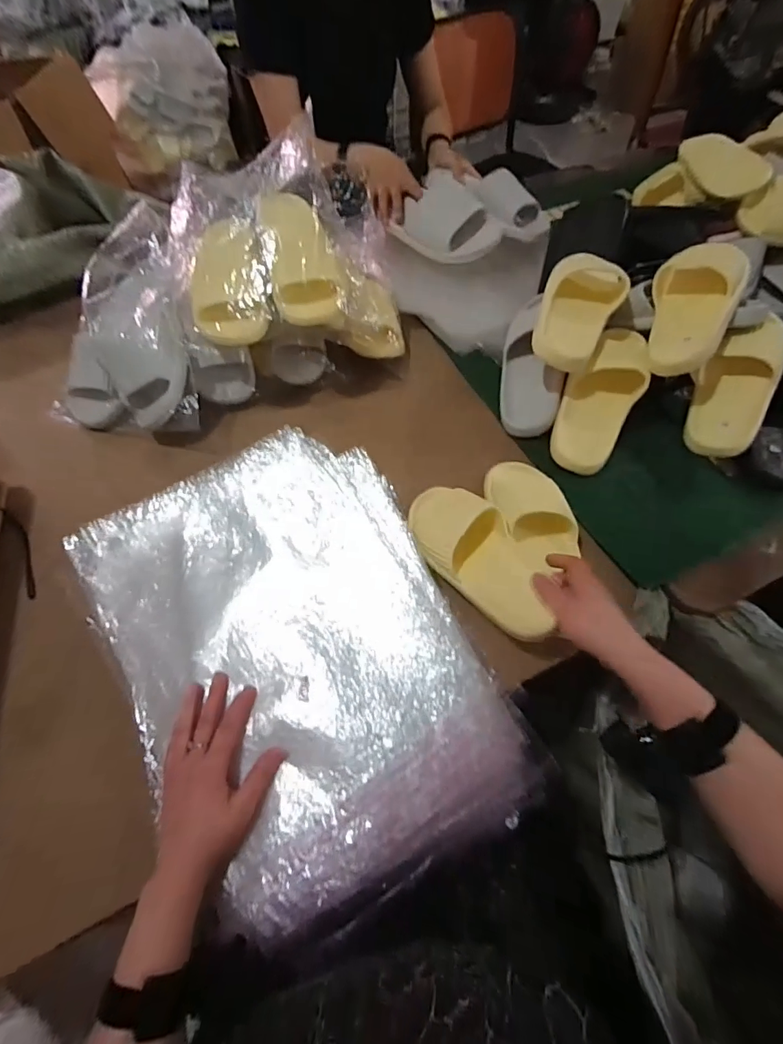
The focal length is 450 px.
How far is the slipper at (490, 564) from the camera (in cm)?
54.3
